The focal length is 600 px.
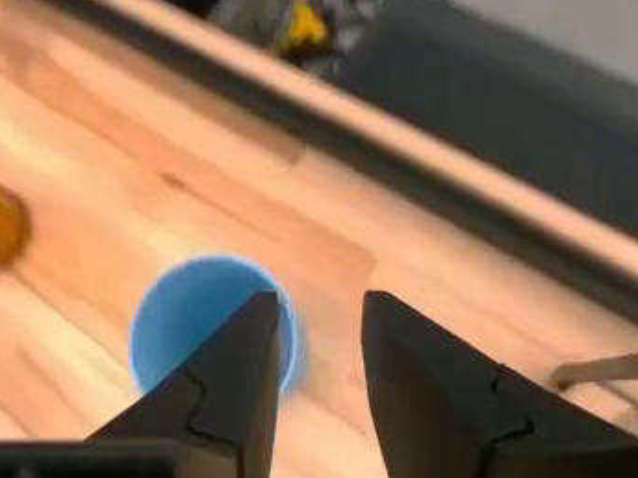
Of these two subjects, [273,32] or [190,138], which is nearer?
[190,138]

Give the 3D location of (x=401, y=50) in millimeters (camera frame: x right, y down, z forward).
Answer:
(103, -239, 758)

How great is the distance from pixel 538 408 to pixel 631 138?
0.705m

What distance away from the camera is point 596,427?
0.213 ft

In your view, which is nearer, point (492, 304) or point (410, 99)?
point (492, 304)

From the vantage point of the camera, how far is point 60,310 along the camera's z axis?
1.271ft

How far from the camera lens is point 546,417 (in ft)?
0.216

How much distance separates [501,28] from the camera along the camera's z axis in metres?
0.737

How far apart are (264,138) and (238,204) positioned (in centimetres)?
4.8

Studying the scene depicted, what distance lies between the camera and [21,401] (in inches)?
14.85

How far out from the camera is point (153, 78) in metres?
0.417

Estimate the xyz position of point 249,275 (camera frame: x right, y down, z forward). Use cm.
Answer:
(-3.3, 1.7, 28.2)

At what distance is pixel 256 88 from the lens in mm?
392

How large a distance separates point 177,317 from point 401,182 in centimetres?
15.6

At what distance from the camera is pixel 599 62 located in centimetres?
118.5

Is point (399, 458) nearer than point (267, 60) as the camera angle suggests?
Yes

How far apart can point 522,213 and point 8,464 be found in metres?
0.343
